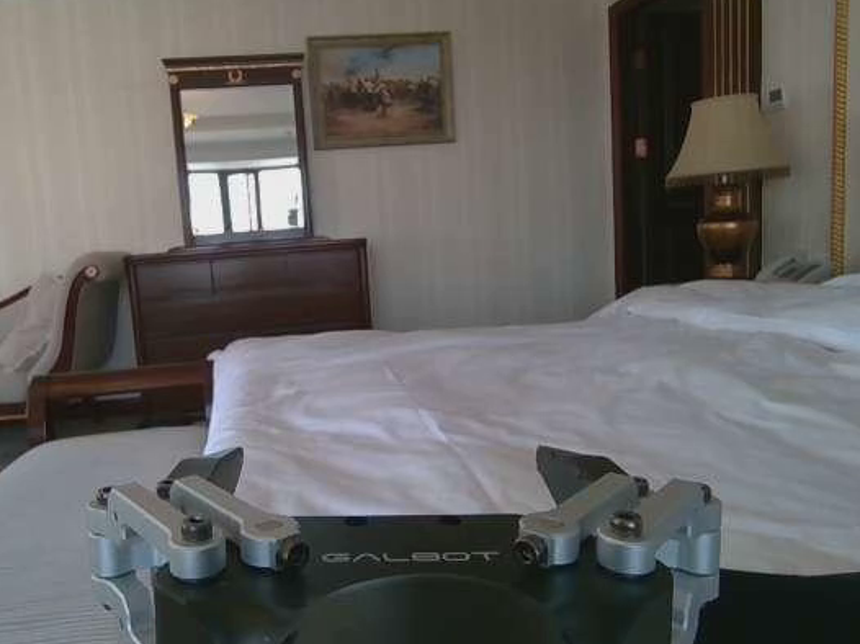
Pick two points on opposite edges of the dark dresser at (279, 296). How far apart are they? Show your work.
Physical span ≈ 113.5 cm
Opposite edges: (132, 310), (368, 288)
Apparent span = √((368 - 132)² + (310 - 288)²) = 237 px
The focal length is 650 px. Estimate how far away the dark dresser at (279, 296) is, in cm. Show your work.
Depth = focal length × physical span / apparent span = 650 × 113.5 / 237 = 311.3 cm
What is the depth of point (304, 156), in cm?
352.2
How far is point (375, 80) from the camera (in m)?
3.569
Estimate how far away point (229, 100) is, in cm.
344.0
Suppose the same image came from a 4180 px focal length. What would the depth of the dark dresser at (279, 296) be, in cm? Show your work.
Depth = focal length × physical span / apparent span = 4180 × 113.5 / 237 = 2001.8 cm
